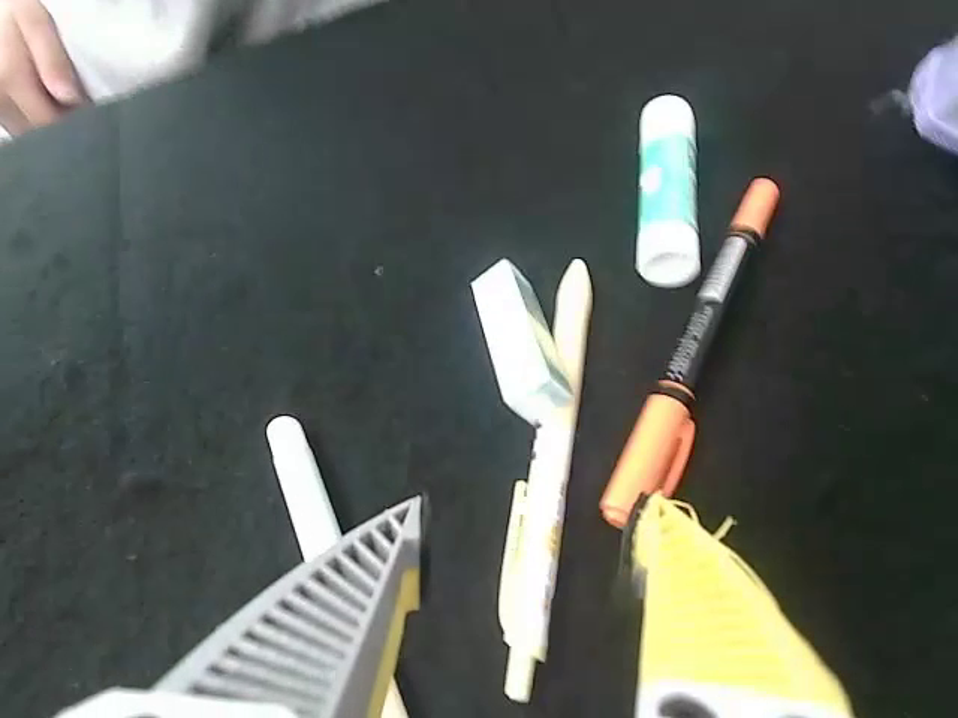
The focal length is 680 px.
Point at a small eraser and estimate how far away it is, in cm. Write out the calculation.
Location: (530, 374)
Edges: (489, 353), (550, 331)
Apparent span = sqrt((550 - 489)**2 + (353 - 331)**2) = 65 px
True span ~ 2.2 cm
Depth = focal length * true span / apparent span = 680 * 2.2 / 65 = 23.0 cm
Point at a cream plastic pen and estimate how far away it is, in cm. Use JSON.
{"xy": [533, 537], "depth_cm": 19.3}
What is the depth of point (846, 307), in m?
0.216
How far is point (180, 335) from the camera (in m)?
0.275
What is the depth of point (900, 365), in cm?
20.2
